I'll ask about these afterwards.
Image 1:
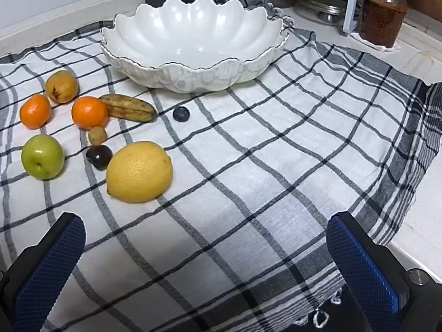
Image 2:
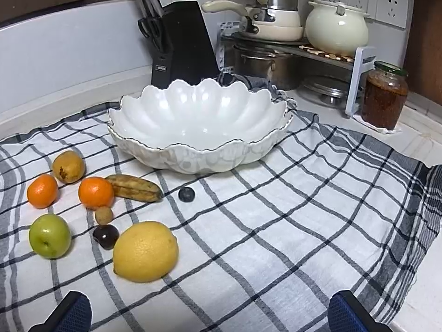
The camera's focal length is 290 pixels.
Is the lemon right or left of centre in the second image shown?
left
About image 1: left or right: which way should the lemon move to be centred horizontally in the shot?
right
